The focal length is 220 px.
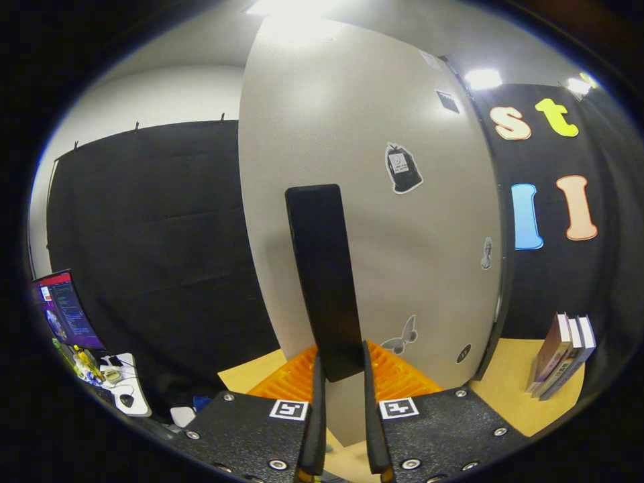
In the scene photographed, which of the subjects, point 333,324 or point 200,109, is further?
point 200,109

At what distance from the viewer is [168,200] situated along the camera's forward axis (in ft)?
2.768

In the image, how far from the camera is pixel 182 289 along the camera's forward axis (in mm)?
864

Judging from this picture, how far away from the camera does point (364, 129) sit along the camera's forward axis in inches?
6.16

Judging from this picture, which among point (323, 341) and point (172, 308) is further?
point (172, 308)

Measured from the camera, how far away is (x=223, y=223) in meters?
0.977

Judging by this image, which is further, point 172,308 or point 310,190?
point 172,308

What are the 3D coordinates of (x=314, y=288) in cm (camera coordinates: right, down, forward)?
(-0.4, 3.0, 12.0)

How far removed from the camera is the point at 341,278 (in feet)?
0.405

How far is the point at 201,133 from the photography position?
92.3cm

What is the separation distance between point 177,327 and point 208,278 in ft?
1.141

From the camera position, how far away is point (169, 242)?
84.5cm

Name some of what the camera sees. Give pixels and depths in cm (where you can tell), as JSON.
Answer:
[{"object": "long black vertical handle", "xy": [323, 268], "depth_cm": 12.1}, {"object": "monitor", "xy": [66, 310]}, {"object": "wooden tabletop", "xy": [516, 396]}, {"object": "cabinet door", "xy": [396, 255]}]

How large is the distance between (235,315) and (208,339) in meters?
0.218

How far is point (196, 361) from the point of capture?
0.847m

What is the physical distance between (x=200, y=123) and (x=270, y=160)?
1257 mm

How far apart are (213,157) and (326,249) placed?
111.7cm

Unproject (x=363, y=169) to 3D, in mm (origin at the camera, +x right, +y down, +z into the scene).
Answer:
(30, -63, 156)
